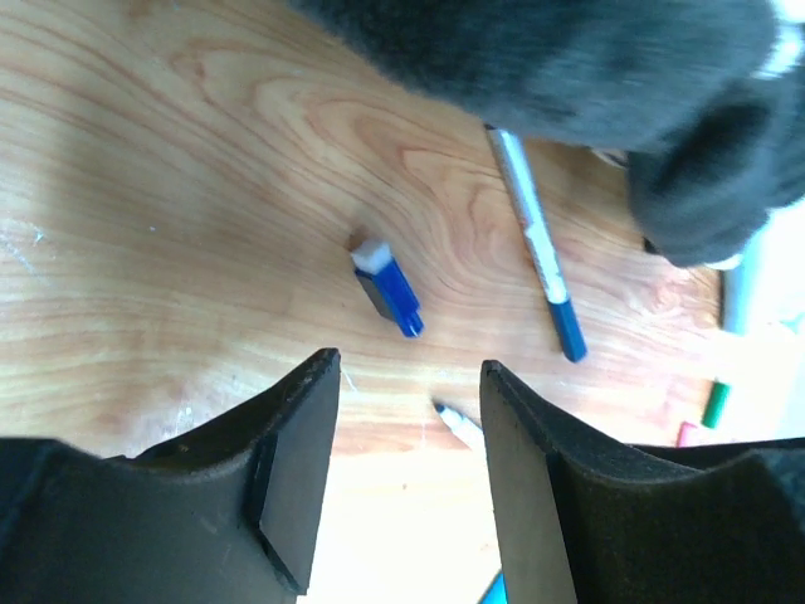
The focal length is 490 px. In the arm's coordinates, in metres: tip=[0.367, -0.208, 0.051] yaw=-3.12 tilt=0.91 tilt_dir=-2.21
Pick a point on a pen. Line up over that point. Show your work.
Pen: pixel (510, 151)
Where the gripper would land: (342, 338)
Error right in the image ~ 0.071 m
Error up in the image ~ 0.070 m
Image right, in the arm's axes = (cos(yaw), sin(yaw)) = (cos(-3.12), sin(-3.12)) = (-1.000, -0.022)
Image up, in the arm's axes = (-sin(yaw), cos(yaw)) = (0.022, -1.000)
Move = error right * image right + error up * image up = 0.071 * (-1.000, -0.022) + 0.070 * (0.022, -1.000) = (-0.069, -0.072) m
New position = tip + move = (0.367, -0.208) + (-0.069, -0.072) = (0.298, -0.280) m
Distance to move = sqrt((-0.069)**2 + (-0.072)**2) = 0.100 m
Lined up already (within 0.02 m)? 0.100 >= 0.02, so no
